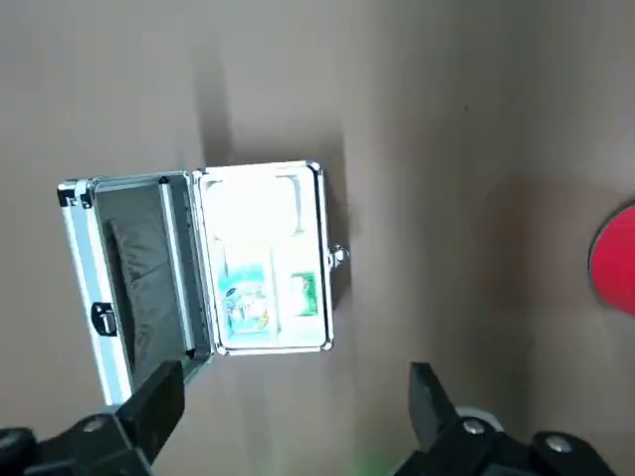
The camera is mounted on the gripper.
Q: How far back from point [134, 170] is point [191, 443] along the optical axis, in inches? No need to be exact.
A: 4 inches
Q: Compute the depth of point [611, 135] in camera coordinates. Report lengths in inches. No need to be exact.
A: 22 inches
Q: I need the actual distance from point [134, 170] to point [401, 433], not the on-screen one. Report lengths in inches. No need to be exact.
A: 25 inches
Q: how far away is point [305, 440] from point [357, 374]
Report lengths in inches. No need to be exact.
A: 6 inches
Q: Work out which of point [502, 119] and point [401, 433] is closer to the camera.
A: point [502, 119]
